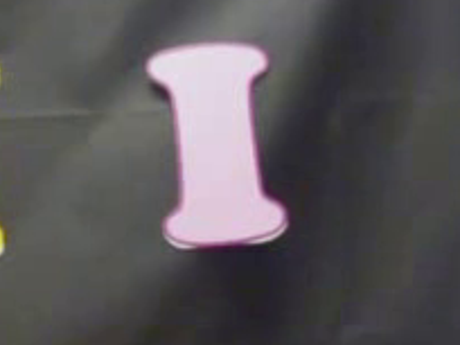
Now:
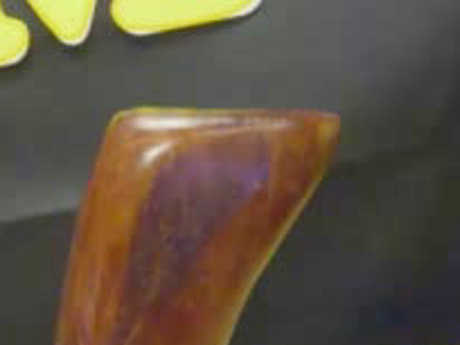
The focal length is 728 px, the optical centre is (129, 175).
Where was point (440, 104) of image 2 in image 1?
[124, 341]
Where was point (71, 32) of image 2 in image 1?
out of view
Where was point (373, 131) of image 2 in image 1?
out of view
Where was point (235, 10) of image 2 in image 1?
out of view
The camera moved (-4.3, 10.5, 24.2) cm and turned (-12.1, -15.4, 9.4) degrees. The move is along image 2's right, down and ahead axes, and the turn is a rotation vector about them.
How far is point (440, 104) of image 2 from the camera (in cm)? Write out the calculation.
In image 1: (124, 341)
Lens distortion: too large to triangulate
Depth ≈ 67.6 cm
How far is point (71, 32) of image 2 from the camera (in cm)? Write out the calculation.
In image 1: out of view, so can't triangulate
Depth ≈ 71.5 cm
